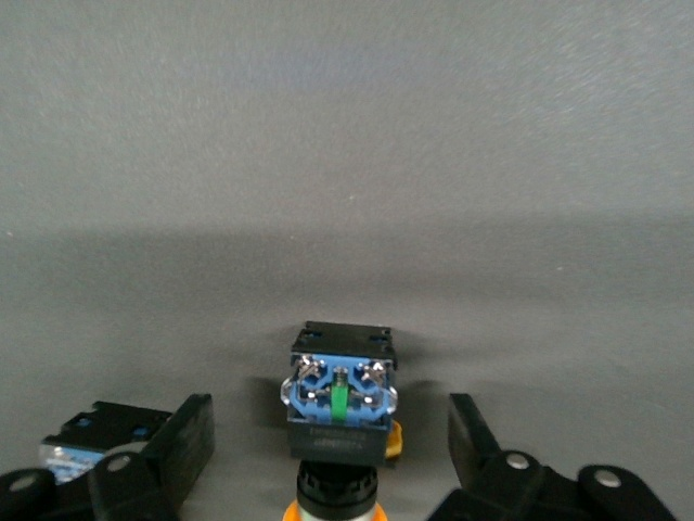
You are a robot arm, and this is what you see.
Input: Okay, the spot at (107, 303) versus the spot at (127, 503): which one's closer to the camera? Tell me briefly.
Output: It's the spot at (127, 503).
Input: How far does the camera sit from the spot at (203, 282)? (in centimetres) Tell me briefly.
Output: 16.0 cm from the camera.
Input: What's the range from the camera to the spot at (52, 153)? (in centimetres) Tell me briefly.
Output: Looks like 15.3 cm.
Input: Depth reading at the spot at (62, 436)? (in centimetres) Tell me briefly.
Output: Close to 15.5 cm.
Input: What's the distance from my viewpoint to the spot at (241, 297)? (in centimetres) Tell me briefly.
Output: I'd say 16.1 cm.
